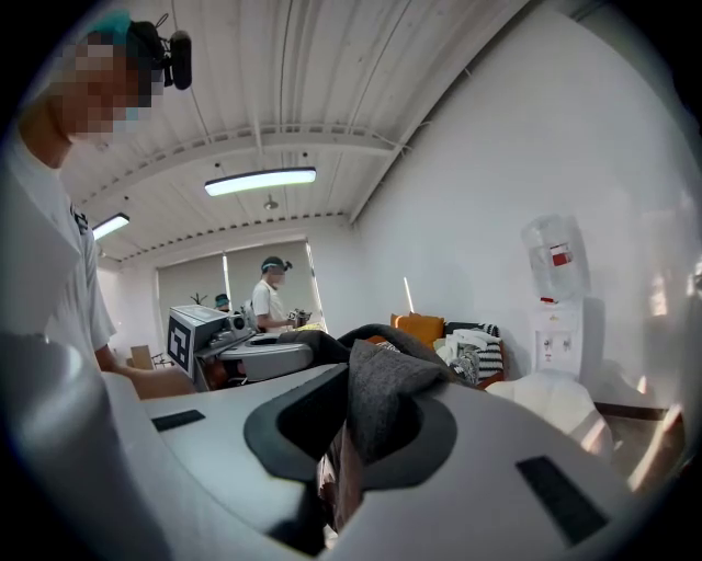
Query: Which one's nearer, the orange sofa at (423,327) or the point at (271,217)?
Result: The orange sofa at (423,327).
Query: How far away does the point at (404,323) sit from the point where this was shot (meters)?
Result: 1.963 m.
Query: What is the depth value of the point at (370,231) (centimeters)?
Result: 280.3 cm.
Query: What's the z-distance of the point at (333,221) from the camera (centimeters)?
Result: 315.5 cm.
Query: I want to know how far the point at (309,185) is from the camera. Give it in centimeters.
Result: 210.8 cm.
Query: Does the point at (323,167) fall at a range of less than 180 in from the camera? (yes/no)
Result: Yes.
